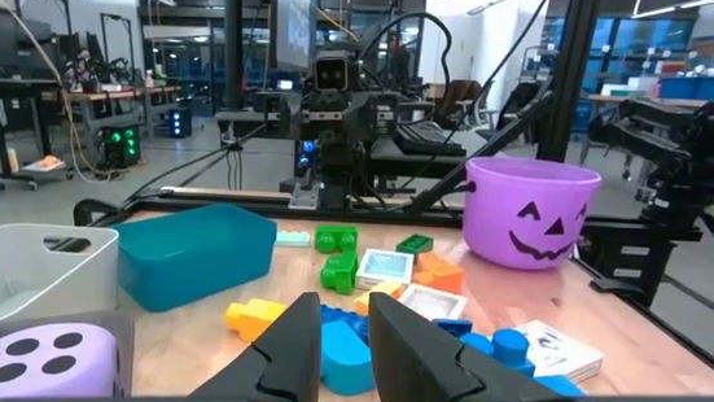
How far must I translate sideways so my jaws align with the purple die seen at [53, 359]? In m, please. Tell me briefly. Around 0.157 meters to the left.
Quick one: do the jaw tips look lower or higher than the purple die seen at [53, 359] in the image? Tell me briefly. The jaw tips are higher in the image.
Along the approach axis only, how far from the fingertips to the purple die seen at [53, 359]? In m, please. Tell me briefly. 0.107 meters forward.
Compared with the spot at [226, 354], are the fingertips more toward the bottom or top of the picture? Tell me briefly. The fingertips are closer to the top edge than the spot at [226, 354].
